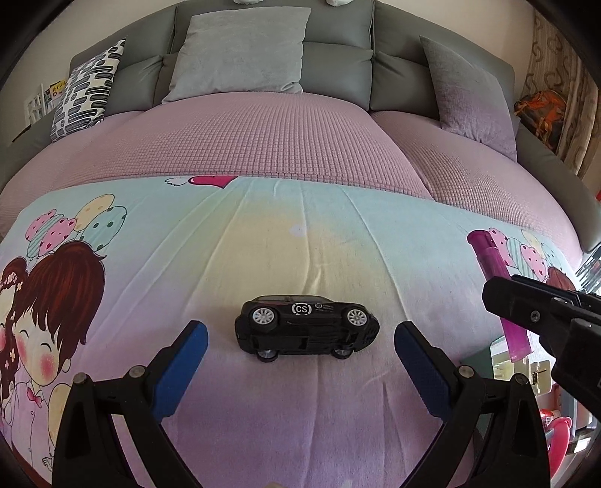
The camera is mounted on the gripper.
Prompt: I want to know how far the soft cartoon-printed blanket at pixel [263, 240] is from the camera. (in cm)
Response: Approx. 16.7 centimeters.

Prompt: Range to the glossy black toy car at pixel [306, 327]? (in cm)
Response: Approx. 10.3 centimeters.

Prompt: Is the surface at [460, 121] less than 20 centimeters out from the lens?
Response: No.

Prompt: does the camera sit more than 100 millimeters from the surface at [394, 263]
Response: Yes.

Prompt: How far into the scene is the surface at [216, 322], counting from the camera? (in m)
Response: Approx. 0.126 meters.

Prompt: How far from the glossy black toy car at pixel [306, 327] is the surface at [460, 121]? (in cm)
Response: Approx. 73.6 centimeters.

